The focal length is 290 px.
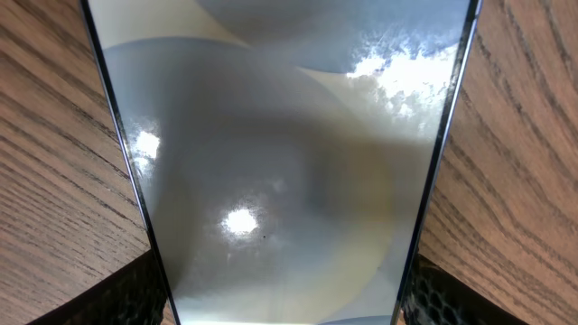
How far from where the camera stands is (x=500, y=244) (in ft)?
0.308

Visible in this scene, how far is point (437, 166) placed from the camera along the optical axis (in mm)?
74

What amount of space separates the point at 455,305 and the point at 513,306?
66 millimetres

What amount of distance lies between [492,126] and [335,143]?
0.139 ft

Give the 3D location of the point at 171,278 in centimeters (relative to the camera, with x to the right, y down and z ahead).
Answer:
(-3.6, 3.5, 8.9)

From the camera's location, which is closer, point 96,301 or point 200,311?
point 96,301

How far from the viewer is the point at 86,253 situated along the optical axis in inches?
3.78

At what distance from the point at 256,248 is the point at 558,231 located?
9.5 cm

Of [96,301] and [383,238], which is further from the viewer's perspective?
[383,238]

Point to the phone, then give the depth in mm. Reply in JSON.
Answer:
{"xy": [281, 162], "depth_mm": 72}

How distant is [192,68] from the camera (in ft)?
0.205

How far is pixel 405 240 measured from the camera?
0.270 ft

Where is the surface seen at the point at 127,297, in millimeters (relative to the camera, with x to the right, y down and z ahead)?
(-39, 33, 70)

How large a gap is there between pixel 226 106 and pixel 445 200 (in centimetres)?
6.8

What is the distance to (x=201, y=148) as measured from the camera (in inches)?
2.78

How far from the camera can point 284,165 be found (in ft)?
0.237

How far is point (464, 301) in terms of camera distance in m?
0.063
